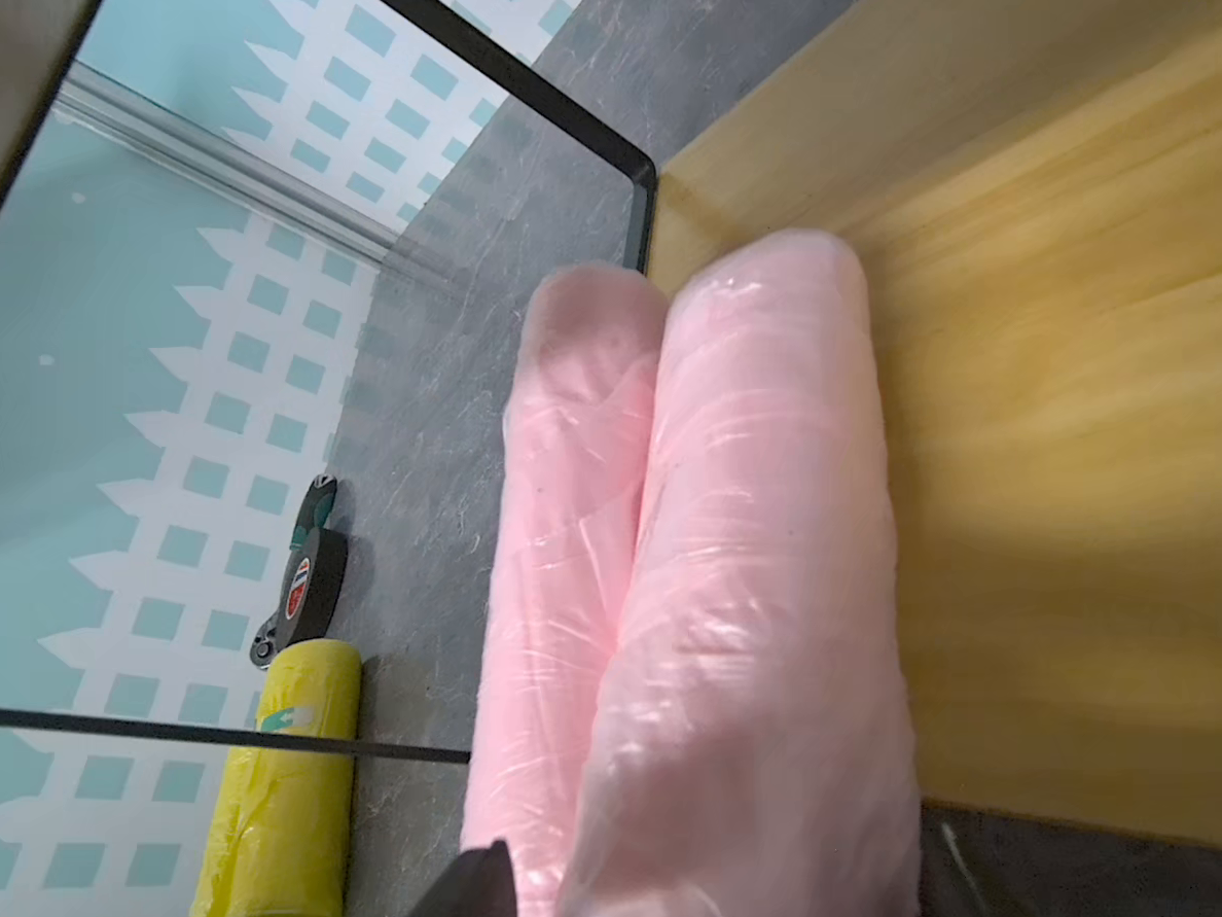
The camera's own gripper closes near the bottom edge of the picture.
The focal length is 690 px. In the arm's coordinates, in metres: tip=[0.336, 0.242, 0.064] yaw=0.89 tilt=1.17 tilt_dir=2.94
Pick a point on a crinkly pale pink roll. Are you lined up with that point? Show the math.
Crinkly pale pink roll: at (748, 662)
Spot straight below the gripper: (710, 903)
Offset right in the picture ~ 0.016 m
Offset up in the picture ~ 0.027 m
Picture right, in the arm's axes = (cos(yaw), sin(yaw)) = (cos(0.89), sin(0.89)) = (0.629, 0.777)
Picture up, in the arm's axes = (-sin(yaw), cos(yaw)) = (-0.777, 0.629)
Move = offset right * picture right + offset up * picture up = 0.016 * (0.629, 0.777) + 0.027 * (-0.777, 0.629) = (-0.011, 0.029) m
Target = tip + move = (0.336, 0.242) + (-0.011, 0.029) = (0.325, 0.271) m
Length of the move = sqrt((-0.011)**2 + 0.029**2) = 0.031 m
Lined up (within 0.02 m)? 0.031 >= 0.02, so no
